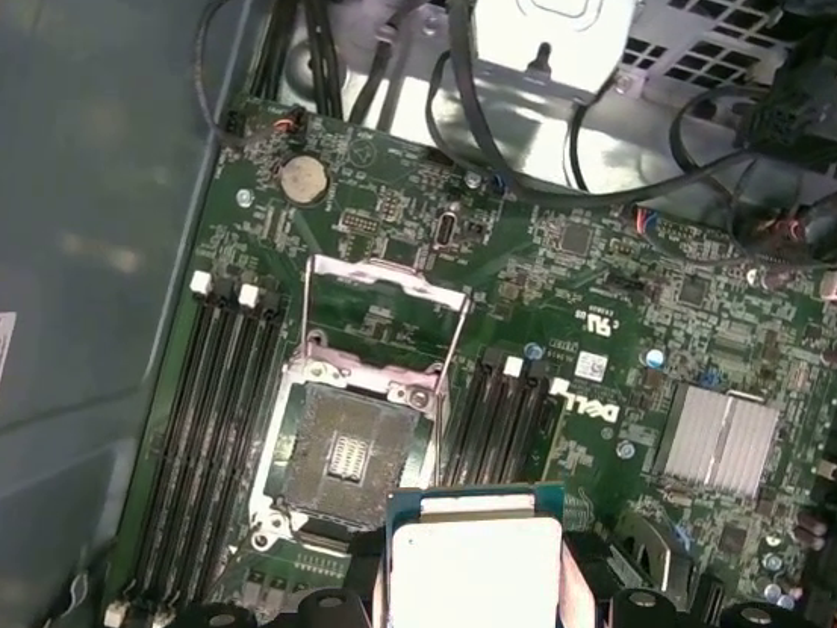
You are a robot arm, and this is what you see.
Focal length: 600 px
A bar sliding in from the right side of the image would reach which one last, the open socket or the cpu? the open socket
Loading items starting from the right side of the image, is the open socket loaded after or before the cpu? after
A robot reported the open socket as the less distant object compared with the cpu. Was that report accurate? no
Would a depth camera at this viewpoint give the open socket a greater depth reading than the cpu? yes
